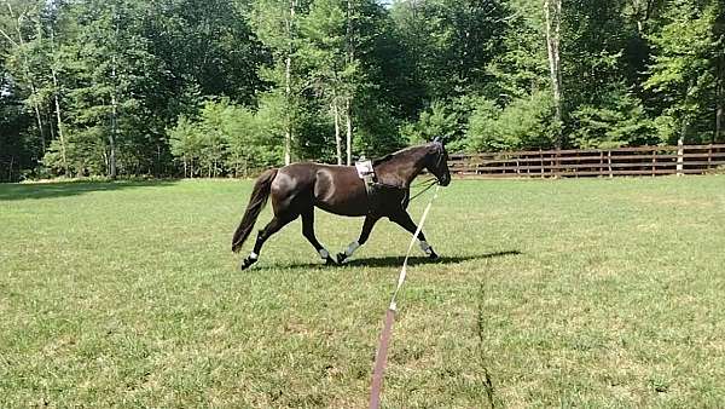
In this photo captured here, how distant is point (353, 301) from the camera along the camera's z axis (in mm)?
6680

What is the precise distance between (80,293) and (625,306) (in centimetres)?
624

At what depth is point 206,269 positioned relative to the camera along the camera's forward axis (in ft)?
29.1

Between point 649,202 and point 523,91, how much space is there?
21.9 metres

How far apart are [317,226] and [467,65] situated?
117 feet

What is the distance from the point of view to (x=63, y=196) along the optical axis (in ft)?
87.4

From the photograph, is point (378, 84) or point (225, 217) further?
point (378, 84)

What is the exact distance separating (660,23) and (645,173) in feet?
39.9

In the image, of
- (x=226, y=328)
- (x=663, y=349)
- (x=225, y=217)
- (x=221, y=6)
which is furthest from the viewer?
(x=221, y=6)

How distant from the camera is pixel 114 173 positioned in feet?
151

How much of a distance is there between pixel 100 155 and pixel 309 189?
4450cm

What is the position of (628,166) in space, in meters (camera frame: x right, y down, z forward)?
(13.28, -1.90, 30.33)

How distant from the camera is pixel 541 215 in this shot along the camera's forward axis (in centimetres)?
1481

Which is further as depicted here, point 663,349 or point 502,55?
point 502,55

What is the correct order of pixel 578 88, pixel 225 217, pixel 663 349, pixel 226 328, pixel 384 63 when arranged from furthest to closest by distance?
1. pixel 384 63
2. pixel 578 88
3. pixel 225 217
4. pixel 226 328
5. pixel 663 349

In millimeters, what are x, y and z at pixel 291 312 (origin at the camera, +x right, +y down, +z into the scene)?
(-731, 1119, 6293)

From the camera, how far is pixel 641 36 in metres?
39.9

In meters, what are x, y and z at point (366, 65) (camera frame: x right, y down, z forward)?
(0.29, -9.61, 42.25)

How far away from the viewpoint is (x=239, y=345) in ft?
17.3

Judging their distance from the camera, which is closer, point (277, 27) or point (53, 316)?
point (53, 316)

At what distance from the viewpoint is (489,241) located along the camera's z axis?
1109 cm

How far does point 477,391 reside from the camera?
417cm

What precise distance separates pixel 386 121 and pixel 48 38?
2940cm
